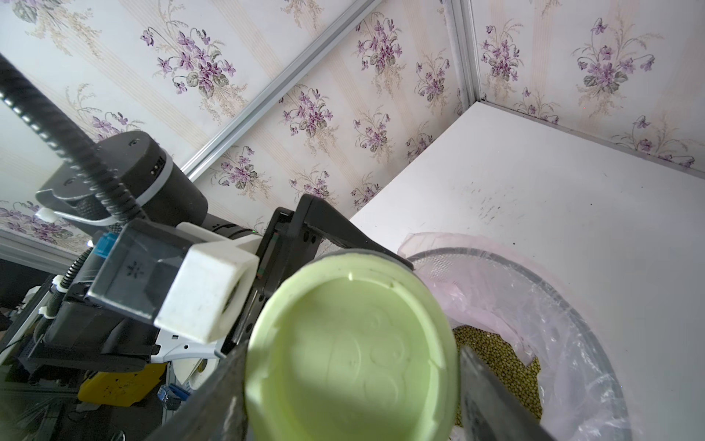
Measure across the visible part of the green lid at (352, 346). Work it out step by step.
Real size ≈ 7.1 cm
Edge pixels: (248, 346), (455, 346)
Apparent size = 455 - 248 = 207 px
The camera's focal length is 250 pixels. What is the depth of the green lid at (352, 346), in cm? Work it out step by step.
Depth = focal length * real size / apparent size = 250 * 7.1 / 207 = 8.6 cm
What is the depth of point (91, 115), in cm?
43.7
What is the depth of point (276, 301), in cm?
8.5
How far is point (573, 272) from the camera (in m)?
0.436
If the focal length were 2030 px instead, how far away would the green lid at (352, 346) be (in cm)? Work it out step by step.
Depth = focal length * real size / apparent size = 2030 * 7.1 / 207 = 69.6 cm
